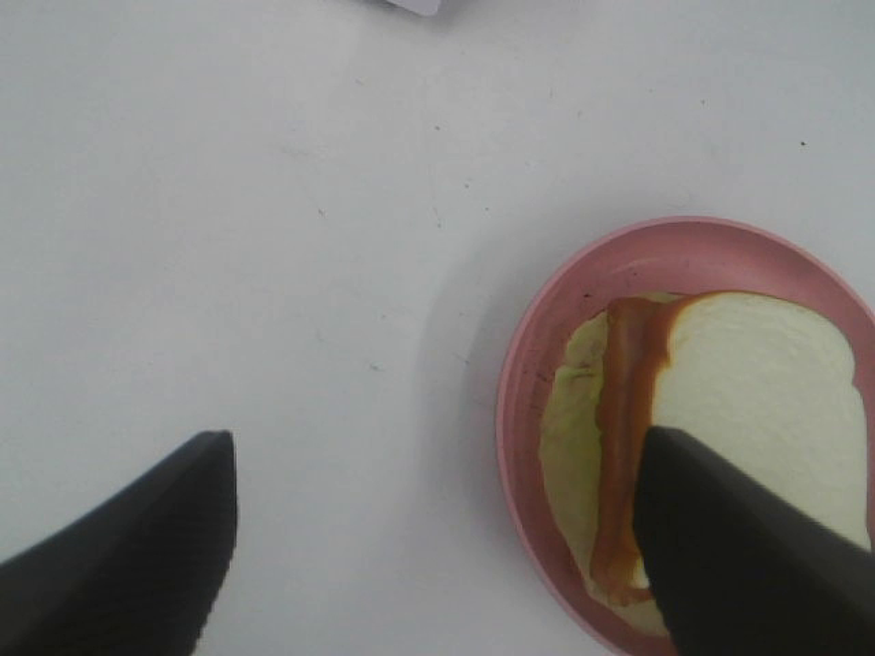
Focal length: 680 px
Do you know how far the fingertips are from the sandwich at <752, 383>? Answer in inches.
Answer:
8.9
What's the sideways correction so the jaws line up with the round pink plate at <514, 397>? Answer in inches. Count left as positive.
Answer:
-1.6
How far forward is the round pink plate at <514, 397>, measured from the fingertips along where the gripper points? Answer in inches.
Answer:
7.1
